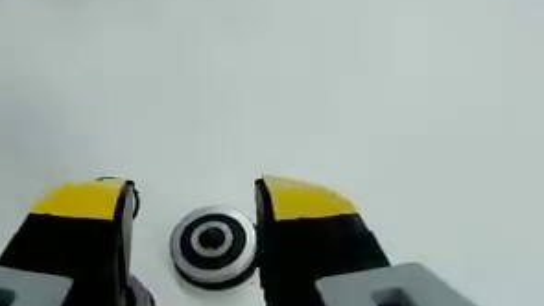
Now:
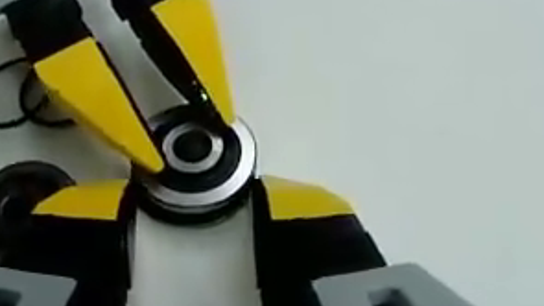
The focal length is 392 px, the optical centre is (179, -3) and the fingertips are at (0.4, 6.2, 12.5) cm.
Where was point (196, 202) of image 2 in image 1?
[215, 274]
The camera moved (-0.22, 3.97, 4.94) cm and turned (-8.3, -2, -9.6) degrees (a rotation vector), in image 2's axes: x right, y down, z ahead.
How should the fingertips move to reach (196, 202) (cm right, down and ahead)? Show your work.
In image 1: (215, 274)
Lens distortion: too large to triangulate
Depth by eye ≈ 10.7 cm
Right of the camera ≈ 0.5 cm
Down from the camera ≈ 6.2 cm
Offset = (right, down, depth) - fingertips = (0.5, 6.2, 10.7) - (0.4, 6.2, 12.5) = (0.1, 0.0, -1.8) cm
If I closed now, would that point be between the fingertips? yes
